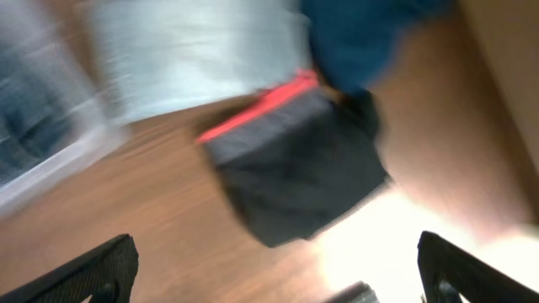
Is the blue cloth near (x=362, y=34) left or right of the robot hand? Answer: That's right.
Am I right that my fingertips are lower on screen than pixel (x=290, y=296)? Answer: No.
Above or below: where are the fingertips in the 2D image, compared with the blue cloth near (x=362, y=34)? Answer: The fingertips appear below the blue cloth near (x=362, y=34) in the 2D image.
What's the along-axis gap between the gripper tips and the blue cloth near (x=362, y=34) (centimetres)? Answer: Still 35.9 centimetres.
